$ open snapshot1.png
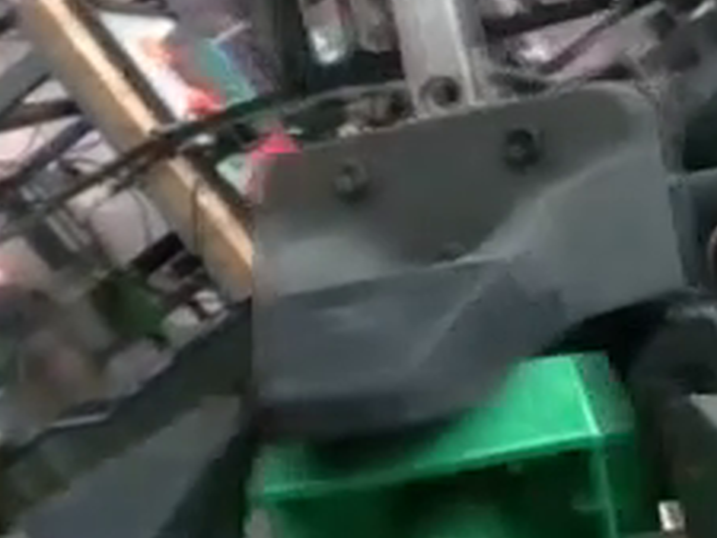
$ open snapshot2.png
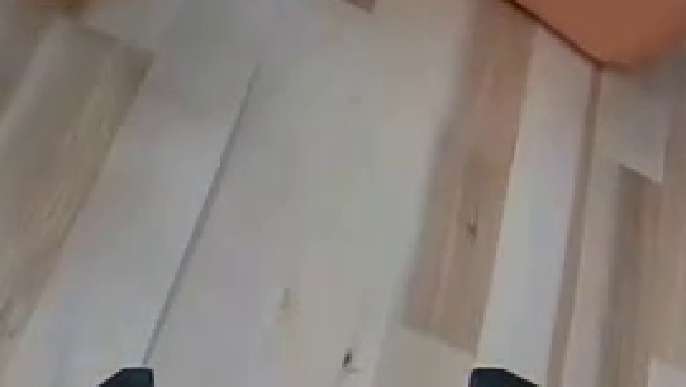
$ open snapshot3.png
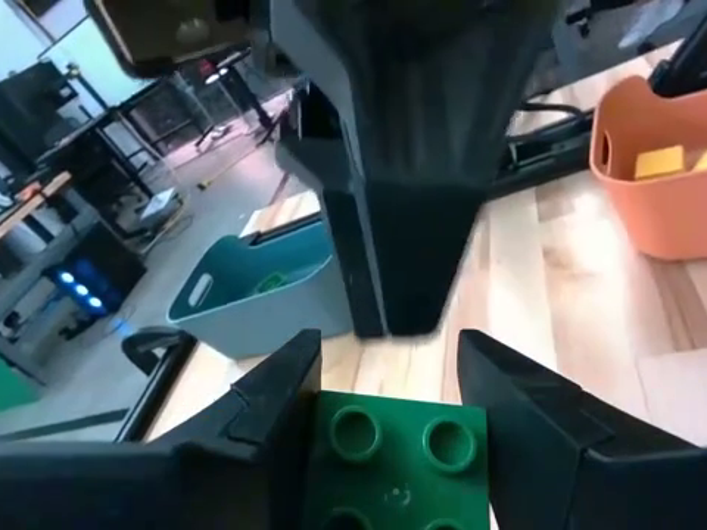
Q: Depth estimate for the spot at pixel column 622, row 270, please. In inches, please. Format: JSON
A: {"value_in": 13.3}
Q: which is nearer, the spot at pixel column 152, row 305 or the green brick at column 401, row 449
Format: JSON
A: {"value": "green brick at column 401, row 449"}
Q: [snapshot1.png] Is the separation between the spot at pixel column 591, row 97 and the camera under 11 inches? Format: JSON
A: {"value": true}
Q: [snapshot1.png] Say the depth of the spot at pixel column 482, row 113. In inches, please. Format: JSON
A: {"value_in": 5.6}
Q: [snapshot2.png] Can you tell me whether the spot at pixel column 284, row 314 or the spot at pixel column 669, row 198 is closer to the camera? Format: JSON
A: {"value": "spot at pixel column 284, row 314"}
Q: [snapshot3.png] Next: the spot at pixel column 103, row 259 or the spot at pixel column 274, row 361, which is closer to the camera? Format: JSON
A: {"value": "spot at pixel column 274, row 361"}
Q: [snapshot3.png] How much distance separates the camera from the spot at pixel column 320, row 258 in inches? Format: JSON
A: {"value_in": 21.7}
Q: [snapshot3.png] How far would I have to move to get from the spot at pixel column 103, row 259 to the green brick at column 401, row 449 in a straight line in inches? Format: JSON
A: {"value_in": 141.2}
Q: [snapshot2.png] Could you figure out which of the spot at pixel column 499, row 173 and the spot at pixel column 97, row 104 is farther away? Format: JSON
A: {"value": "spot at pixel column 499, row 173"}
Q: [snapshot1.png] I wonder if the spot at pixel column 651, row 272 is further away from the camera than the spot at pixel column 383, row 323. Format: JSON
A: {"value": true}
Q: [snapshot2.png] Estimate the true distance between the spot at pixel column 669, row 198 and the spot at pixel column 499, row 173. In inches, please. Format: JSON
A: {"value_in": 4.1}
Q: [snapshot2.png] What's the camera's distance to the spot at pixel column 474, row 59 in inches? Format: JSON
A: {"value_in": 17.3}
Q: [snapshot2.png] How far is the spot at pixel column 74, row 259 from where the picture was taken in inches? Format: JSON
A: {"value_in": 11.8}
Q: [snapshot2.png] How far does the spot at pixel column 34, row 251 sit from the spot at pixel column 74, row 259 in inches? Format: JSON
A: {"value_in": 0.6}
